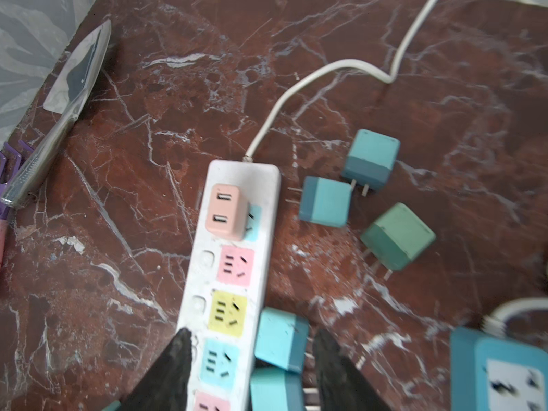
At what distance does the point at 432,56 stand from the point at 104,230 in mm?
447

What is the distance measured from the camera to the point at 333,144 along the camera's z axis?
27.8 centimetres

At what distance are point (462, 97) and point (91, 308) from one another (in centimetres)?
48.5

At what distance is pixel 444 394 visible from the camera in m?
0.22

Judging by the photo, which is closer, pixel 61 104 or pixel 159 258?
pixel 159 258

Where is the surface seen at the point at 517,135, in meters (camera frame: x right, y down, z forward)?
(0.243, -0.066, 0.261)

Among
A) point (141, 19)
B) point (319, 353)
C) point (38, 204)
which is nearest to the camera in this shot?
point (319, 353)

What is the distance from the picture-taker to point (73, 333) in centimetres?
25.6

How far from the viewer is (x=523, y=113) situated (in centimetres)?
26.5

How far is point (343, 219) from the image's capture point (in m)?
0.23

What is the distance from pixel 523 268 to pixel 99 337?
1.449ft

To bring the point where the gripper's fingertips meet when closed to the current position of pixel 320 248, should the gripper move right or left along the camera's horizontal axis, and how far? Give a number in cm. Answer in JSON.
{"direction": "right", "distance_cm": 5.8}

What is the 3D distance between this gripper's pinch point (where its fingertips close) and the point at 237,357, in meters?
0.14

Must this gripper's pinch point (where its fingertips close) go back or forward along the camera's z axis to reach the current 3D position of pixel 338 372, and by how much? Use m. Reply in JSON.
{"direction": "back", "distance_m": 0.022}

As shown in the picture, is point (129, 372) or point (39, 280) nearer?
point (129, 372)

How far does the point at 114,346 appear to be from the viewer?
0.815 ft

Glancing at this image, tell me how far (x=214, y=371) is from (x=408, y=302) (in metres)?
0.19

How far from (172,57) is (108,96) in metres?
0.11

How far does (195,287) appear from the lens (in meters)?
0.23

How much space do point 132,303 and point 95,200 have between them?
14.4 centimetres

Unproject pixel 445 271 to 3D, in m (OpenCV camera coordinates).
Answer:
(0.162, 0.059, 0.239)

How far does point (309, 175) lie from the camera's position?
0.27 m

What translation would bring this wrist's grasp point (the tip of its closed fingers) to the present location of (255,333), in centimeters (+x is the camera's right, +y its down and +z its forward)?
(-0.9, 6.1, 12.3)

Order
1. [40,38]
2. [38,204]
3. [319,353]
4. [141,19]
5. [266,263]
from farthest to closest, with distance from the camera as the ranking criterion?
[40,38] → [141,19] → [38,204] → [266,263] → [319,353]

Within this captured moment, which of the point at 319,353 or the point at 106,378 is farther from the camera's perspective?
the point at 106,378

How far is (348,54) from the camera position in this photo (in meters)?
0.30

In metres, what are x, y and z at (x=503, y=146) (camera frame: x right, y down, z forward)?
(0.229, -0.055, 0.260)
